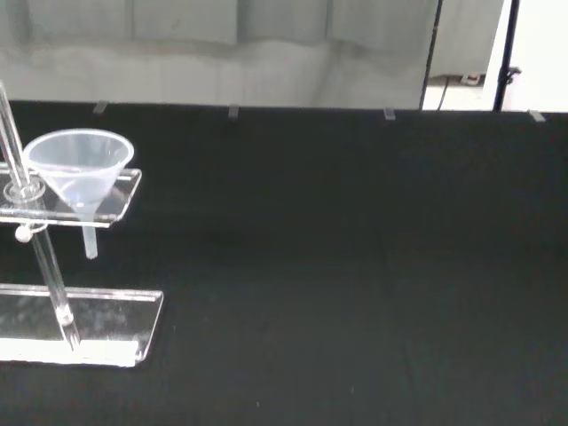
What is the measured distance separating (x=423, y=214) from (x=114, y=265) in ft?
1.430

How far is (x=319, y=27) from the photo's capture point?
1.311 metres

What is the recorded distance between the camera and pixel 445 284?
68.4cm

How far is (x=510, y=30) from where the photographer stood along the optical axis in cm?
122.7

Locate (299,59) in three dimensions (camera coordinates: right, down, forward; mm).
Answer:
(33, -388, 1366)

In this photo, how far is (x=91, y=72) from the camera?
1396mm

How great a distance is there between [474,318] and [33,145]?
19.87 inches

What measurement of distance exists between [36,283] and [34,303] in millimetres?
36

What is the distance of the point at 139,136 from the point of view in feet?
3.088

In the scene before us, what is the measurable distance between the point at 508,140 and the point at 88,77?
1027 millimetres

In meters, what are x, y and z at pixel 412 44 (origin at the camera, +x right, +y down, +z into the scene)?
(0.306, -0.412, 1.328)

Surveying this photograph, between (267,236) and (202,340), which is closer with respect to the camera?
(202,340)

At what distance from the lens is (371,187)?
0.842m

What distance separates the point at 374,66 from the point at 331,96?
134 millimetres

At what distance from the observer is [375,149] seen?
36.62 inches

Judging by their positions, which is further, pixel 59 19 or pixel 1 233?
pixel 59 19

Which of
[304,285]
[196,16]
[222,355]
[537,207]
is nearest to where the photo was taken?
[222,355]

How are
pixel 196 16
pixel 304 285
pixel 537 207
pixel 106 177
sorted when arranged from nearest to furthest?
pixel 106 177, pixel 304 285, pixel 537 207, pixel 196 16

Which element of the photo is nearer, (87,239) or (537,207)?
(87,239)

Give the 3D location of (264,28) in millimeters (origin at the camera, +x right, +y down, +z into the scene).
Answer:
(-54, -448, 1316)

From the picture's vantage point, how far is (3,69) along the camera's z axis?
54.85 inches

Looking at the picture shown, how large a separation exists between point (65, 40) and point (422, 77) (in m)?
0.895

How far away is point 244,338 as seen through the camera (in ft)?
1.990
